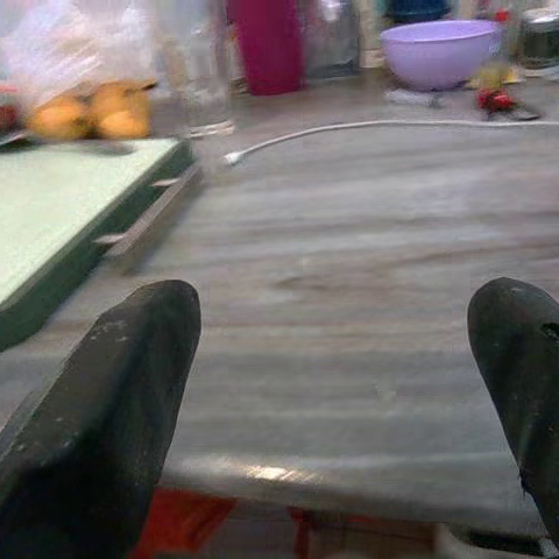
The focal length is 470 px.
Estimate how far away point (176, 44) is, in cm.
45.2
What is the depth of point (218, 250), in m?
0.293
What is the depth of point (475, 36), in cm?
50.1
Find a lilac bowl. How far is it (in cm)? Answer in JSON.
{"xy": [433, 55], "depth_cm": 51.7}
